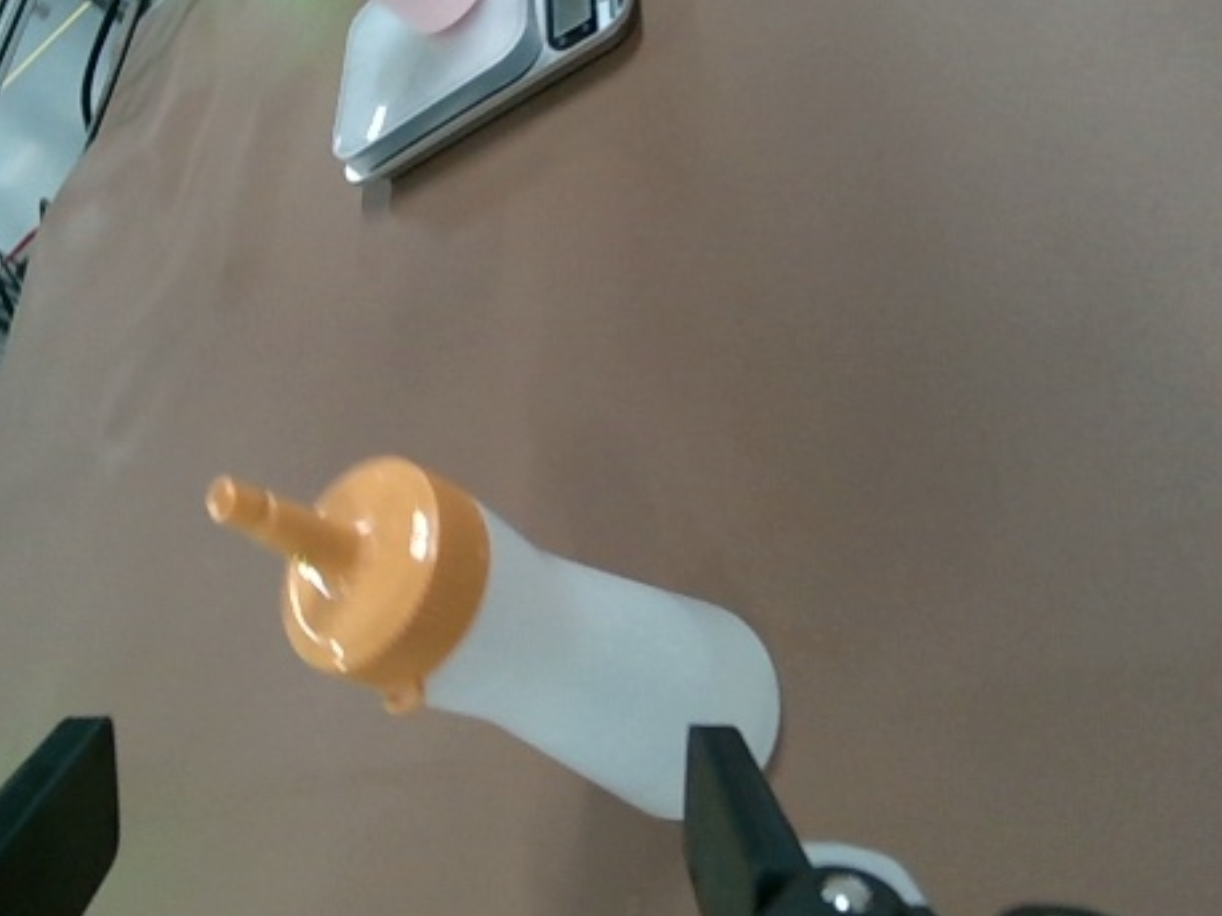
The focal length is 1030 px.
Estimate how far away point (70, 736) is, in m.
0.141
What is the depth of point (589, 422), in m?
0.436
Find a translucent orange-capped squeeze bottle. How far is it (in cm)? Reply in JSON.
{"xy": [413, 595], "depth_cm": 23.4}
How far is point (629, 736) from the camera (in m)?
0.296
